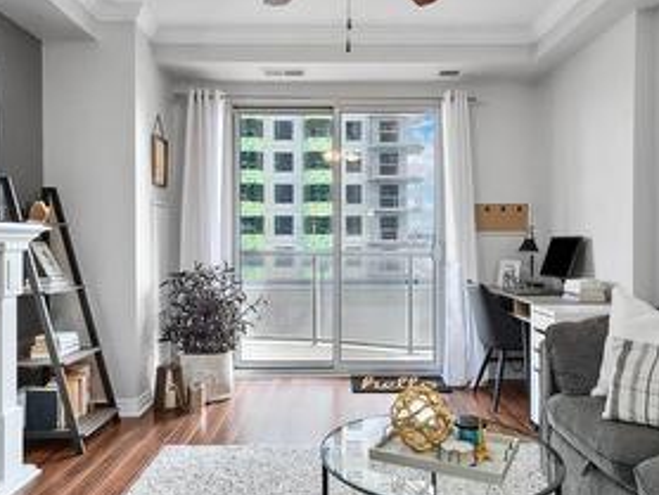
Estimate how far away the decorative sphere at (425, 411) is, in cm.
184.6
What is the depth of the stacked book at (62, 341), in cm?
344.9
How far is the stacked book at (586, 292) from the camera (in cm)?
362.7
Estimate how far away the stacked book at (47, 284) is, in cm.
344.1
